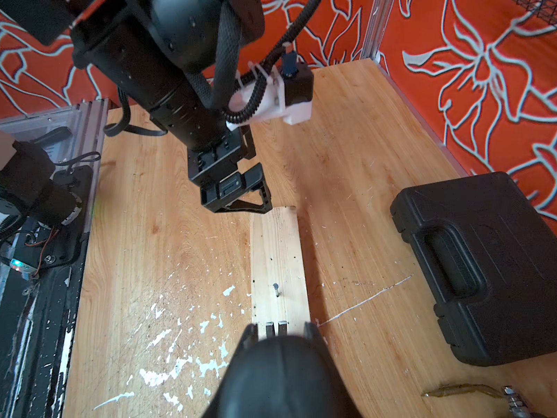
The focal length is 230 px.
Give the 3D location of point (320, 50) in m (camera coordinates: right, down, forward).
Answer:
(0.121, -0.422, 0.655)

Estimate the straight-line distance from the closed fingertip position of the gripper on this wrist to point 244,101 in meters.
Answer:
0.189

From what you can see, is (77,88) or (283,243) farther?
(77,88)

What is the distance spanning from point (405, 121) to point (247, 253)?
18.02 inches

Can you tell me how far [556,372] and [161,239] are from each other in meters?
0.609

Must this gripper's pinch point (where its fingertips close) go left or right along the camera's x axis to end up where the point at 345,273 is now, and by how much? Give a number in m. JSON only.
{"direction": "right", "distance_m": 0.108}

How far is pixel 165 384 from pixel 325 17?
782mm

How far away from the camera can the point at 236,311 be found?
361mm

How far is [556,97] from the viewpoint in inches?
12.90

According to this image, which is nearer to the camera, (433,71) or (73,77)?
(433,71)

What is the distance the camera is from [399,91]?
0.591m

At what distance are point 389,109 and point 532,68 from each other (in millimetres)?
245

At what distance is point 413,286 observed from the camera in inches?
14.57

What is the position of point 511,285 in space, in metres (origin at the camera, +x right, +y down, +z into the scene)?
(0.303, 0.092, 0.302)

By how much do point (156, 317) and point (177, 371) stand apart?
0.260 ft

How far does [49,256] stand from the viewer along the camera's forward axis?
39.7 centimetres

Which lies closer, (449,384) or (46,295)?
(449,384)

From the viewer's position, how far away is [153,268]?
1.300 ft

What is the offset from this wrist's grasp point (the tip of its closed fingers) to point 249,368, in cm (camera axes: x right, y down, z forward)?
(-1.0, -0.8, -3.1)

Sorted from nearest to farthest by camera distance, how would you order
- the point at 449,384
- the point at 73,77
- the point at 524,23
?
the point at 449,384 → the point at 524,23 → the point at 73,77

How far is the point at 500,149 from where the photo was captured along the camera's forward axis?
1.361 feet

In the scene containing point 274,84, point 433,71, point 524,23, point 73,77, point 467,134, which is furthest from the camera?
point 73,77

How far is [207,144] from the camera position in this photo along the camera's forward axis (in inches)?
8.92

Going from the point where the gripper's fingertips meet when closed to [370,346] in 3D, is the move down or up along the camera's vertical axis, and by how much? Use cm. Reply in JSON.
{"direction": "down", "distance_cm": 13.3}

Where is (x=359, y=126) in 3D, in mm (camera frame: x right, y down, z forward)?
(188, -178, 536)

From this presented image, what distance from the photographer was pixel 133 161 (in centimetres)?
50.7

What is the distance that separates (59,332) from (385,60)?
89.1cm
